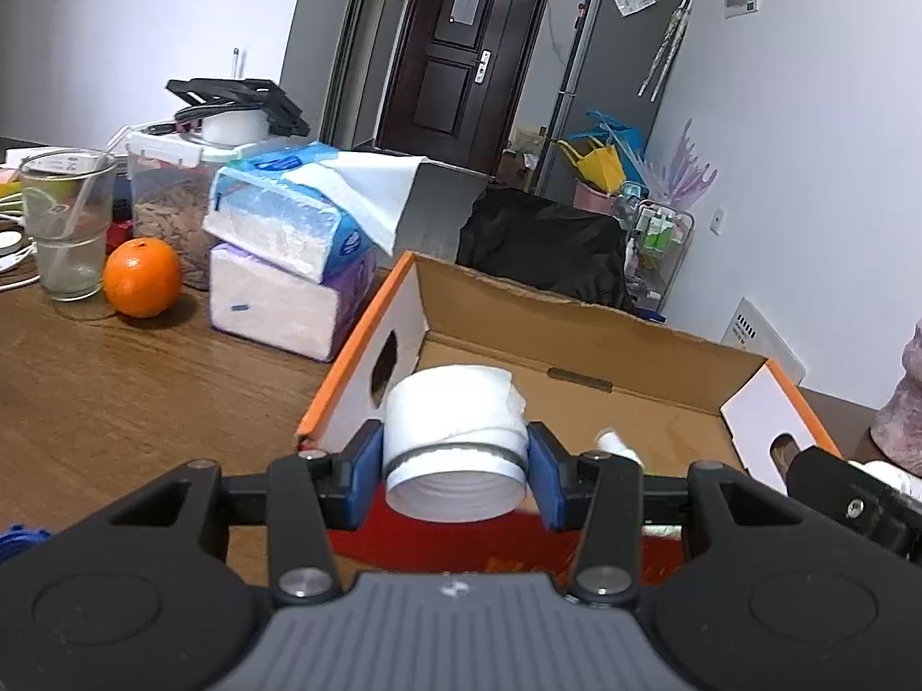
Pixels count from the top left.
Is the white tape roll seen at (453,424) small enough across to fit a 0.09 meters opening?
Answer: yes
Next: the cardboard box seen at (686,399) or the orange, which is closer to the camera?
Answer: the orange
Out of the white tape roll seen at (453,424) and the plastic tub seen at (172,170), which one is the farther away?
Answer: the plastic tub
